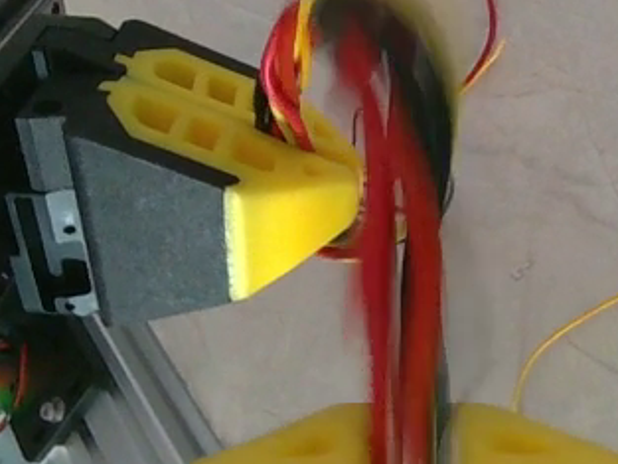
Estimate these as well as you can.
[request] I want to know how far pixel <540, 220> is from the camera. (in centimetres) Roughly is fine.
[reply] Approximately 32 cm.
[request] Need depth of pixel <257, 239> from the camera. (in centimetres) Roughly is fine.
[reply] Approximately 18 cm.
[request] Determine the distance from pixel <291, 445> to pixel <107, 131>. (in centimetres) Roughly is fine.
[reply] Approximately 10 cm.
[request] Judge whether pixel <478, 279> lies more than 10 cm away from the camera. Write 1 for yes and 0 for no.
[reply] 1
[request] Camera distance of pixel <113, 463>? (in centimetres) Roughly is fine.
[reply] Approximately 44 cm.
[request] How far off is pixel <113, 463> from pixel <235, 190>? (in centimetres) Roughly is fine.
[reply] Approximately 31 cm.
